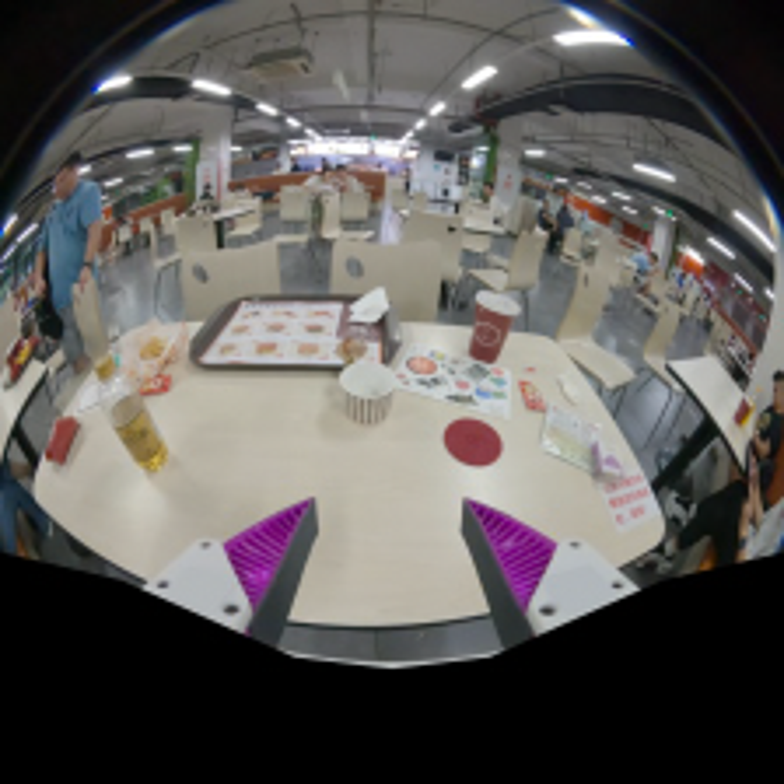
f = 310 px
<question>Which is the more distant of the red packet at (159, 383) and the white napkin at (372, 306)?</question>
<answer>The white napkin</answer>
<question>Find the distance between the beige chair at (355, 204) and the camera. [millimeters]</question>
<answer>Approx. 3275 millimeters</answer>
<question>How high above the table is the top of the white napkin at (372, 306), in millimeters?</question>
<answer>Approx. 40 millimeters</answer>
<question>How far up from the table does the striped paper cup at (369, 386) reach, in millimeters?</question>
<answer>Approx. 62 millimeters</answer>
